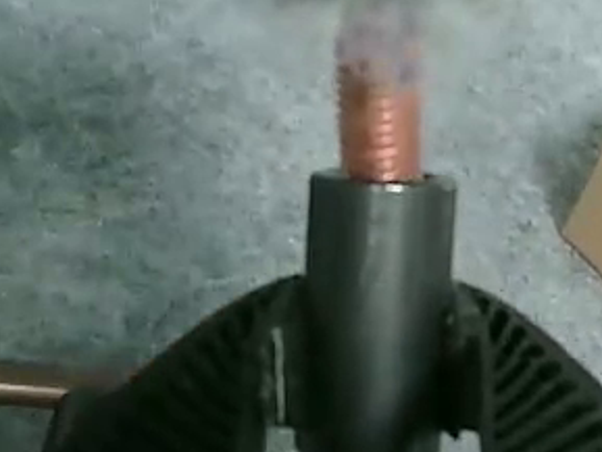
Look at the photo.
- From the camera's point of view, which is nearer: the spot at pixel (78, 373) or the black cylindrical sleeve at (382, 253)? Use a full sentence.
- Between the spot at pixel (78, 373) and the black cylindrical sleeve at (382, 253), the one closer to the camera is the black cylindrical sleeve at (382, 253).
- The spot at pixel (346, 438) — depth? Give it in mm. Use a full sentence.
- The camera is separated from the spot at pixel (346, 438) by 117 mm.
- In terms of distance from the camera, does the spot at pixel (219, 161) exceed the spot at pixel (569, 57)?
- No.
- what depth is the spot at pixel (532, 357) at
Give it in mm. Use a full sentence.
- The photo places the spot at pixel (532, 357) at a depth of 109 mm.
